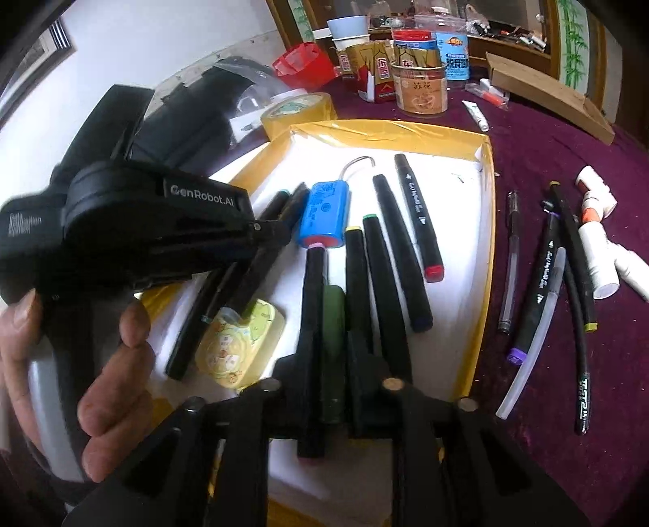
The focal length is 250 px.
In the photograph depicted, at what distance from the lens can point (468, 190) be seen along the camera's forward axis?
7.44 inches

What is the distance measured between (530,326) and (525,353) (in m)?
0.018

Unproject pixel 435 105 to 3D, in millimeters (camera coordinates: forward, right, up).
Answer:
(267, 153, 236)

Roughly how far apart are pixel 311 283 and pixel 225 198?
7.9cm

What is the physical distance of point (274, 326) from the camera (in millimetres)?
152

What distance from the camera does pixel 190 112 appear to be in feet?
2.847

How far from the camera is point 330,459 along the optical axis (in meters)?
0.108

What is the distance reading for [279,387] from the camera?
7.9cm

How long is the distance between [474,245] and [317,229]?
0.385ft

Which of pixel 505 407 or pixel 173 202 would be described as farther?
pixel 505 407

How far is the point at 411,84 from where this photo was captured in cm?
25.0

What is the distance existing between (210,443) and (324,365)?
71 millimetres

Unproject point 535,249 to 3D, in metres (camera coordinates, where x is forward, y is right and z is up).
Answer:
(0.152, 0.173, 0.020)

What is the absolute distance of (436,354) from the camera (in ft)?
0.420

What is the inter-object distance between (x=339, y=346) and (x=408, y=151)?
0.210m

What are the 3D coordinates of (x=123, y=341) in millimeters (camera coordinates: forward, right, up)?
(75, -84, -28)

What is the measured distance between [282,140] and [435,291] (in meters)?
0.234

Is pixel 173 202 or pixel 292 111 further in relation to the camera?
pixel 292 111

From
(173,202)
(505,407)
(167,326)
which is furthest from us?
(167,326)

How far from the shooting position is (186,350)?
0.160 metres

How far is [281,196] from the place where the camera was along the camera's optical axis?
0.743 feet

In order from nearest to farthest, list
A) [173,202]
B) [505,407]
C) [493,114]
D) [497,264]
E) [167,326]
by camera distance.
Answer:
[173,202]
[505,407]
[497,264]
[167,326]
[493,114]

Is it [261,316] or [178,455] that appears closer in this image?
[178,455]
